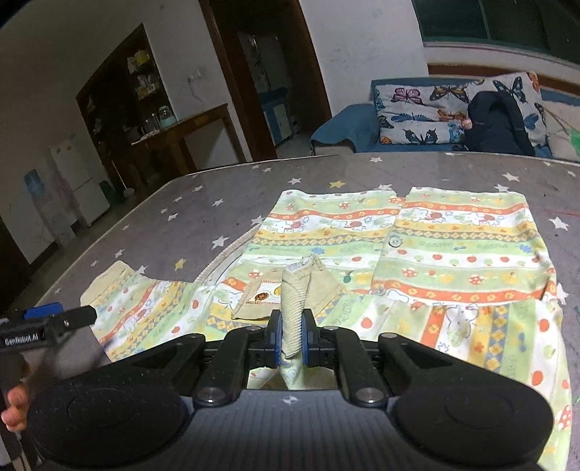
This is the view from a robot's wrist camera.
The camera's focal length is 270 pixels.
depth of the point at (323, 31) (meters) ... 1.4
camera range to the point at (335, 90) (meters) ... 1.7
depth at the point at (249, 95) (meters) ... 2.2
